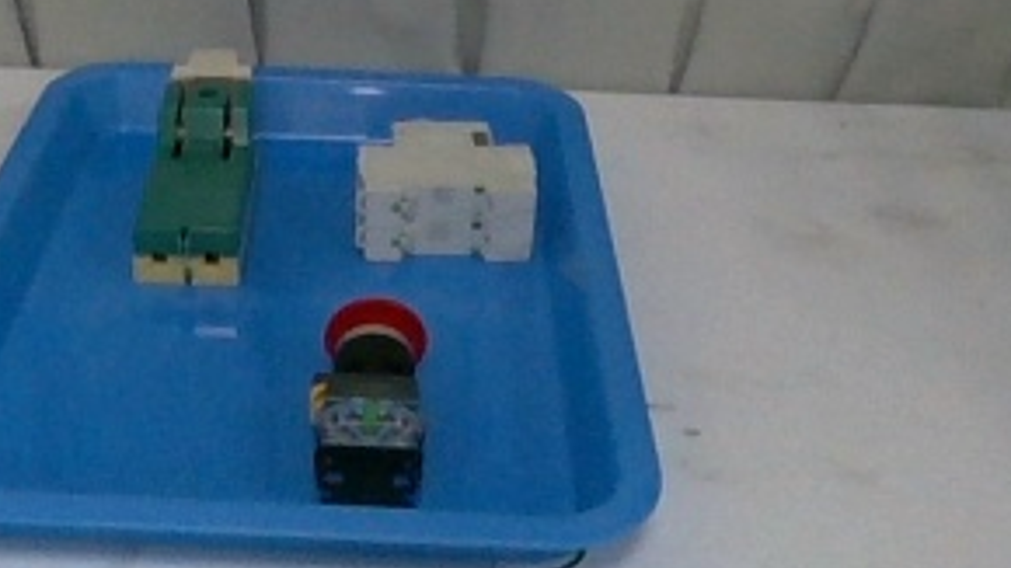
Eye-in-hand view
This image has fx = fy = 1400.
If the image centre were the origin and the x-axis pointed right, would the blue tray seen at (92, 374)'s x value be positive or negative?
negative
If one person said the button seen at (374, 398) is left of the green-and-beige block seen at (196, 169) and another said the green-and-beige block seen at (196, 169) is left of the button seen at (374, 398), which claim would be right, the first claim or the second claim?
the second claim
If columns are counted from the image's right edge, is the green-and-beige block seen at (196, 169)'s column number minus the white block seen at (447, 196)'s negative or positive?
positive
